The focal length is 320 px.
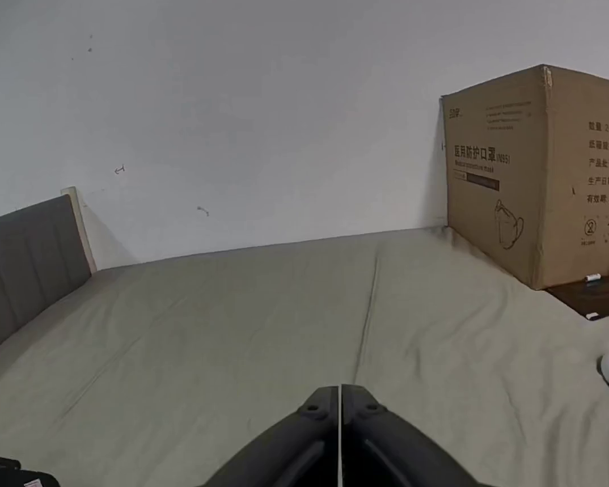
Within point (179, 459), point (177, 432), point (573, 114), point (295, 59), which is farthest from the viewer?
point (295, 59)

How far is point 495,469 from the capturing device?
25.1 cm

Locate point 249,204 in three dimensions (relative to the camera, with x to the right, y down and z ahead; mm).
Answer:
(-209, -147, 1198)

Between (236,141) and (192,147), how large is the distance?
0.171 metres

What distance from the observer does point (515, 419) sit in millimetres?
306

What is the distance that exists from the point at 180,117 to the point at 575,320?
1336 mm

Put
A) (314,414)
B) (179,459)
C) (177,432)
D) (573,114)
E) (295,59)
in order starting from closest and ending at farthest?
(314,414)
(179,459)
(177,432)
(573,114)
(295,59)

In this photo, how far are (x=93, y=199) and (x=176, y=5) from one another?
2.799 feet

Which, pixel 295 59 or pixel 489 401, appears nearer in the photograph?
pixel 489 401

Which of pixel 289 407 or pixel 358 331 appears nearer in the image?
pixel 289 407

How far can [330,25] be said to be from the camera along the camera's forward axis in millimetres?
994

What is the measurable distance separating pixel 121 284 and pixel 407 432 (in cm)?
117.2

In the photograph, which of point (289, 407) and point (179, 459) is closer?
point (179, 459)

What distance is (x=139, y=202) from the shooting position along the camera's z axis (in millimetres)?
1208

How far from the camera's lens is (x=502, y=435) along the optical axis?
0.954ft

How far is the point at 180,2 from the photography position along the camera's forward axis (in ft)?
3.183

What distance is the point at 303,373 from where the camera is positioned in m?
0.484

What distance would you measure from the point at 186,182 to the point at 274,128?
1.292 ft

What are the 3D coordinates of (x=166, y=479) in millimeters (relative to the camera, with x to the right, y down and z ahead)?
(-177, 284, 303)

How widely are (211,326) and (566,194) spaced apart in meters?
0.830

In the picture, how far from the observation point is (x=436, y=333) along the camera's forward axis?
52.4 cm

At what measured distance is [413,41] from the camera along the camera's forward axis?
993 millimetres

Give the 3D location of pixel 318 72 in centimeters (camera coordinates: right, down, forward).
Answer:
(4.0, -60.9, 105.0)
